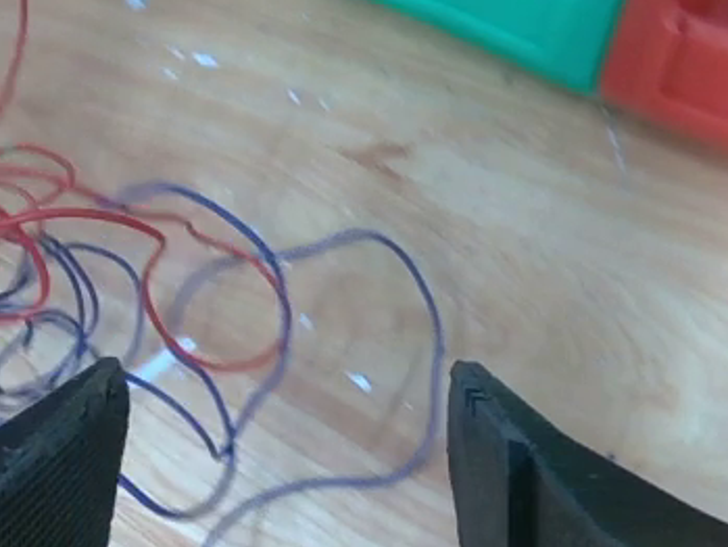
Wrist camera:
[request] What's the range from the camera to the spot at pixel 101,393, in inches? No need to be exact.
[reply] 5
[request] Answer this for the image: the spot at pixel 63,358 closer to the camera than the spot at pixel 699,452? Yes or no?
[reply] no
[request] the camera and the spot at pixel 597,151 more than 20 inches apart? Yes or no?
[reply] no
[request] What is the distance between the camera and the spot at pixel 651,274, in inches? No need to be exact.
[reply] 10
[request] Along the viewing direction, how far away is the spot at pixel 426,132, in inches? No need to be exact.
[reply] 11
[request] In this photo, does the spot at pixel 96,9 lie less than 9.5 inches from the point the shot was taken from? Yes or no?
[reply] no
